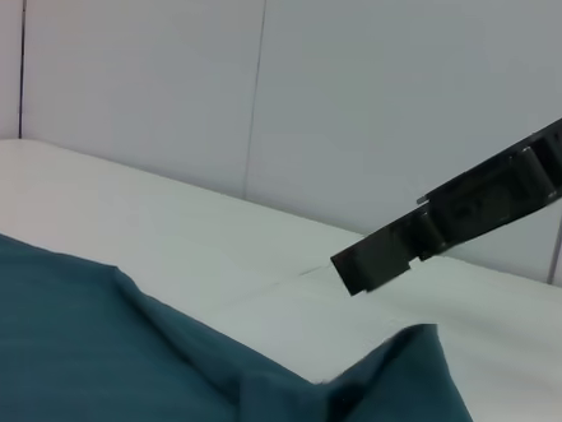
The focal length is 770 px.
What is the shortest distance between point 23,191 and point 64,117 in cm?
26.7

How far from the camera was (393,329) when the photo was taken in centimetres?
60.9

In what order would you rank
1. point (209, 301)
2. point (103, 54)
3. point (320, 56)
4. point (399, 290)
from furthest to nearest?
point (103, 54)
point (320, 56)
point (399, 290)
point (209, 301)

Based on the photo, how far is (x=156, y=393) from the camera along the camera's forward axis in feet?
1.50

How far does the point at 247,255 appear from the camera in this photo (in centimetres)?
75.0

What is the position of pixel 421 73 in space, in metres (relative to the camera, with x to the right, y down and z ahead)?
(0.151, -0.148, 0.835)

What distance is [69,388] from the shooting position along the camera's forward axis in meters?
0.45

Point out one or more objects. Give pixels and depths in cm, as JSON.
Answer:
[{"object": "raised cloth peak", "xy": [417, 349], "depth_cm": 48.9}]

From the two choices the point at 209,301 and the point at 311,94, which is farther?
the point at 311,94

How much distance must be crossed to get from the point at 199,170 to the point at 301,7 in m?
0.25

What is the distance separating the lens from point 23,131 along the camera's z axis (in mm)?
1139

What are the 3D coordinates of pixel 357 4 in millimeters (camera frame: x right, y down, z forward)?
(84, -228, 860)

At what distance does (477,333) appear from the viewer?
2.054ft

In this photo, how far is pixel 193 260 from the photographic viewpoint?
711 mm

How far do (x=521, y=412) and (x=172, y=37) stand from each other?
671mm

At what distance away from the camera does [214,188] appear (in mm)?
996

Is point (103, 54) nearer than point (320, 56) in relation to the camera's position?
No

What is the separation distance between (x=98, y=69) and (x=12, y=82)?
0.461ft
